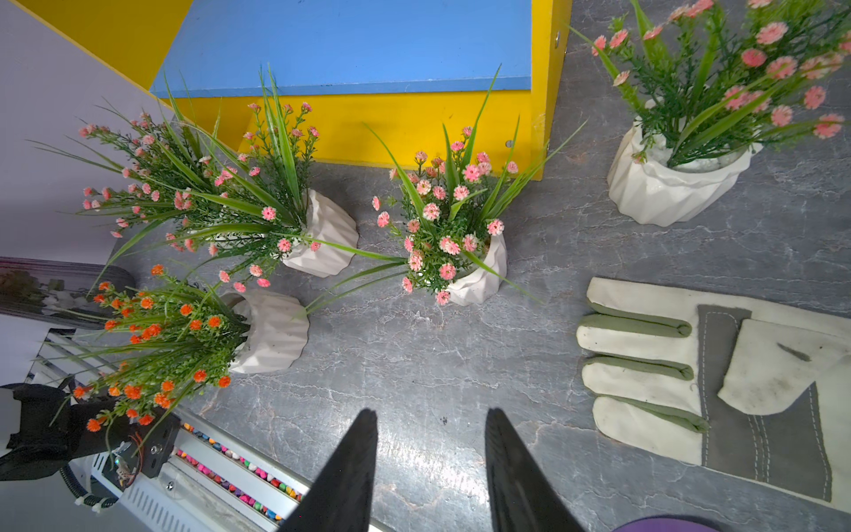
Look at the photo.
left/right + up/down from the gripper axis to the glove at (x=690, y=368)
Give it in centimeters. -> right by 22.0 centimetres / down by 10.2 centimetres
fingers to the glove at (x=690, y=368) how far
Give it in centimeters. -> 27.3 centimetres
